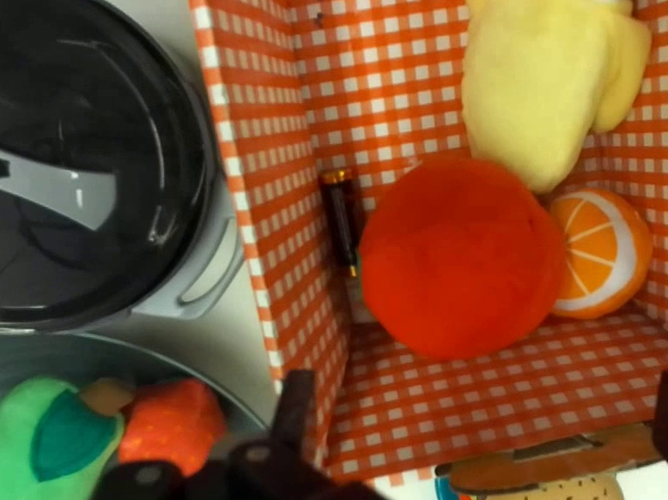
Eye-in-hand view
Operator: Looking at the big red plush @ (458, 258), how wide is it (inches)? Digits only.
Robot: 3.0
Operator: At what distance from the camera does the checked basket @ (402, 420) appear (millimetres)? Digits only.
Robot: 252
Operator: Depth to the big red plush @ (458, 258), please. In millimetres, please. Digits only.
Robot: 227
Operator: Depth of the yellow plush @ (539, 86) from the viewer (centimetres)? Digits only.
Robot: 23.6
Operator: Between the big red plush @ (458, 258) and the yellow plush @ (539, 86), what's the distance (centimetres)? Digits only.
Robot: 7.3
